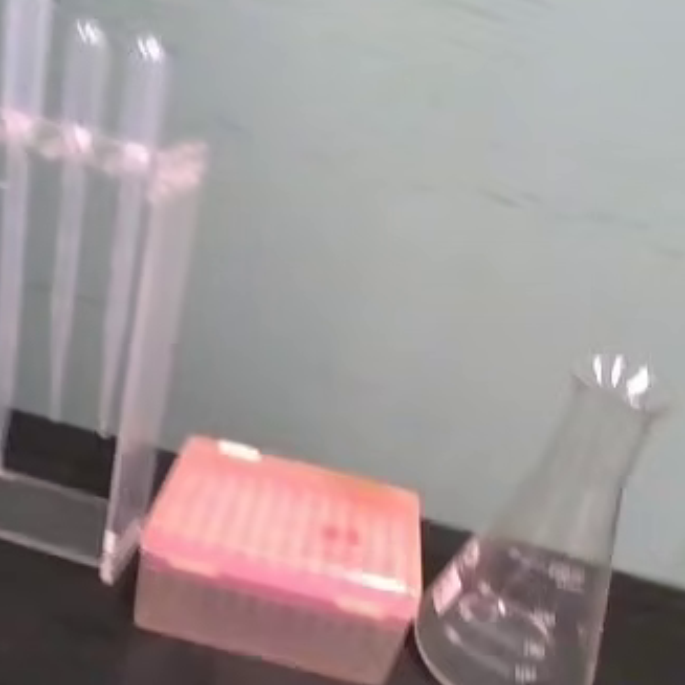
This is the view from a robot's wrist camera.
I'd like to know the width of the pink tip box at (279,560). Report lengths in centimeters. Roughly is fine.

11cm, roughly.

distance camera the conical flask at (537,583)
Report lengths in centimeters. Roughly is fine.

I'd estimate 33cm.

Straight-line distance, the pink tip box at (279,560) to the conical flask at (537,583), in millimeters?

Approximately 104mm.

